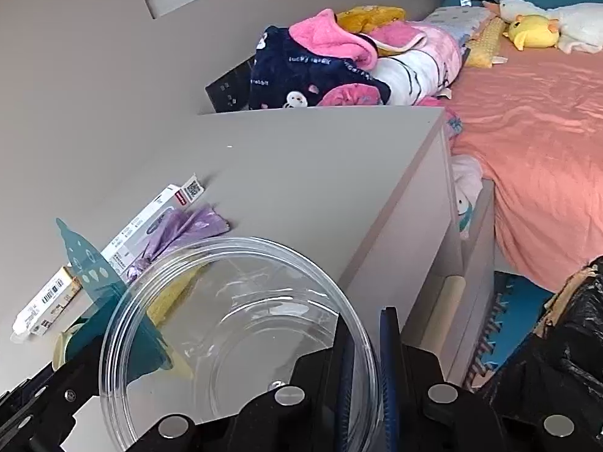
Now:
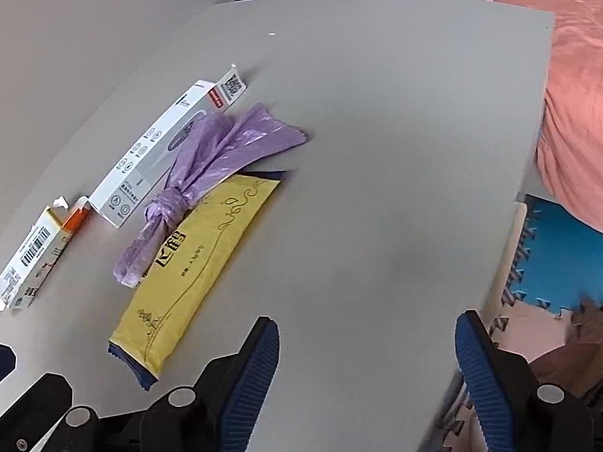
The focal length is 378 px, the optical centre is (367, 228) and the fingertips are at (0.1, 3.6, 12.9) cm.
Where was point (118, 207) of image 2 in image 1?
[112, 269]
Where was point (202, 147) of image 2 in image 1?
[167, 232]
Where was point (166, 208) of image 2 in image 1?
[140, 272]
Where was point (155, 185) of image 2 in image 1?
[137, 256]
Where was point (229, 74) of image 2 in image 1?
[190, 180]
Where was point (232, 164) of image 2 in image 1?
[183, 244]
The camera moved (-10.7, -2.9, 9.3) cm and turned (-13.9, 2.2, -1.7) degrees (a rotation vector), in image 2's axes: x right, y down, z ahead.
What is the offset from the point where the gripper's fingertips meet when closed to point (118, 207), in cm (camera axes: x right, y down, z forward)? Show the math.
Same point in image 1: (112, 269)
Lens distortion: too large to triangulate
Depth by eye ≈ 24.2 cm
Right of the camera ≈ -19.0 cm
Down from the camera ≈ -1.7 cm
Offset = (right, down, depth) − fingertips = (-19.0, -1.7, 24.2) − (0.1, 3.6, 12.9) = (-19.1, -5.3, 11.3) cm
Would the fingertips close on that exact spot? no
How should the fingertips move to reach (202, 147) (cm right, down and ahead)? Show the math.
Same point in image 1: (167, 232)
Lens distortion: too large to triangulate
Depth by eye ≈ 24.9 cm
Right of the camera ≈ -11.8 cm
Down from the camera ≈ -5.9 cm
Offset = (right, down, depth) − fingertips = (-11.8, -5.9, 24.9) − (0.1, 3.6, 12.9) = (-11.9, -9.5, 12.0) cm
Would the fingertips close on that exact spot? no
